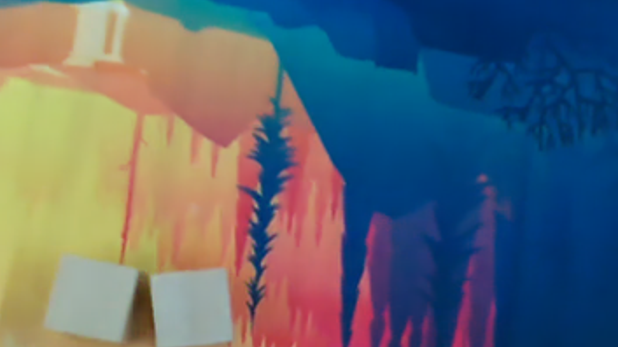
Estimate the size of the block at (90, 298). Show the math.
Actual size ≈ 3.1 cm
Edge pixels: (52, 290), (131, 307)
Size in the image = sqrt((131 - 52)^2 + (307 - 290)^2) = 81 px
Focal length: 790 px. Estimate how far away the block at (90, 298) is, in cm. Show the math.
Depth = focal length * actual size / size in the image = 790 * 3.1 / 81 = 30.2 cm
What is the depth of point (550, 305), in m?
0.36
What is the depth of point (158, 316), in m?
0.31
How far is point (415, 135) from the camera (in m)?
0.36
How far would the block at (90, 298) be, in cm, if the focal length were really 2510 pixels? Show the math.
Depth = focal length * actual size / size in the image = 2510 * 3.1 / 81 = 96.1 cm
